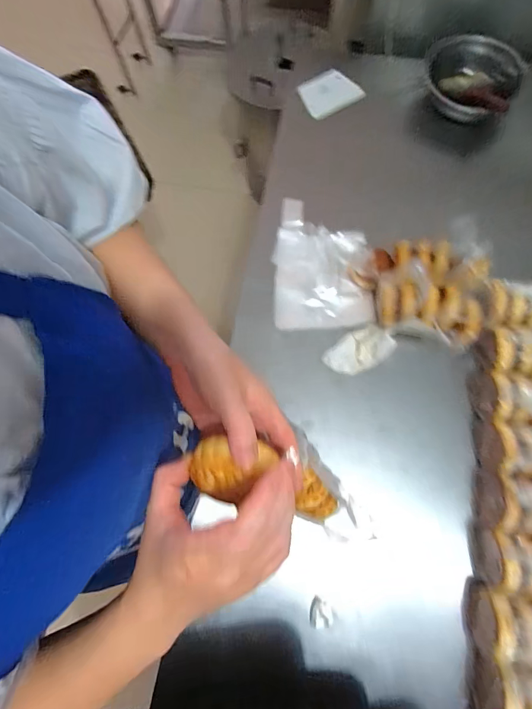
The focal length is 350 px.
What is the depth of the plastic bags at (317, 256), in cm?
66.6
